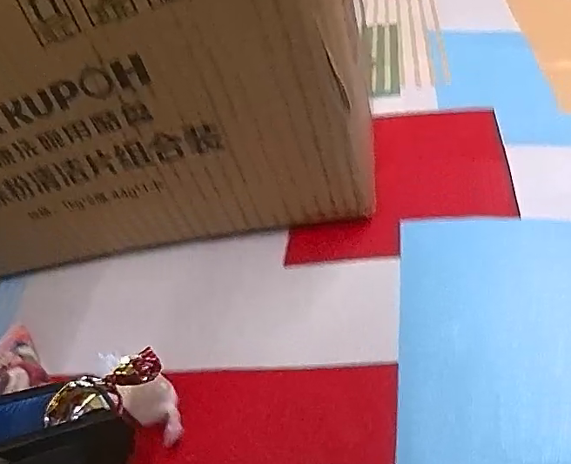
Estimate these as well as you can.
Prompt: Relative to the camera, is the point at (8, 175) farther off than the point at (352, 388)?
Response: yes

Prompt: Relative to the camera, is the point at (280, 418) farther off than the point at (164, 241)?
Response: no

Prompt: Relative to the camera, is the point at (339, 263) farther off than the point at (29, 286)?
Response: no

Prompt: If I'm looking through this camera, how far away is the point at (507, 332) (cm)? Round it.
Response: 17 cm

